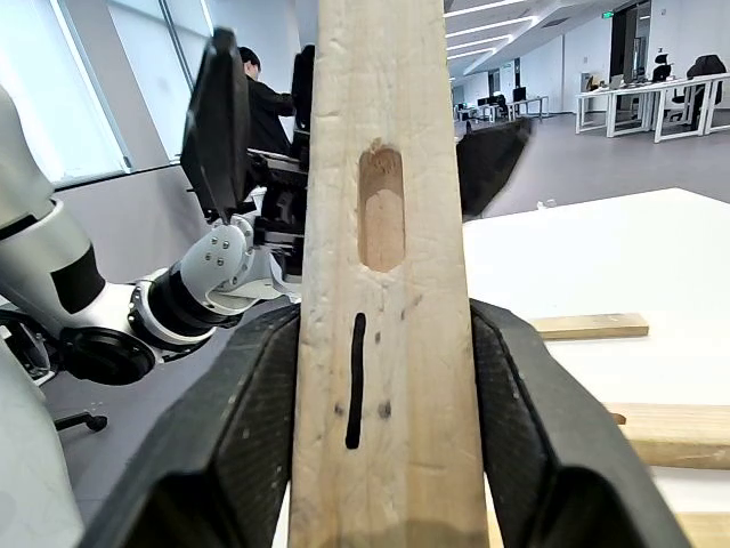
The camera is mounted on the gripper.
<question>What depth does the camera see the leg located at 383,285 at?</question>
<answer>About 8.0 centimetres.</answer>
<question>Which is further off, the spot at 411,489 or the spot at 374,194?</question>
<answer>Farther: the spot at 374,194</answer>
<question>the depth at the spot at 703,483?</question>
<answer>About 19.9 centimetres from the camera.</answer>
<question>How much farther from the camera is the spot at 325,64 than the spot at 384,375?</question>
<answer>Just about 2.3 centimetres.</answer>
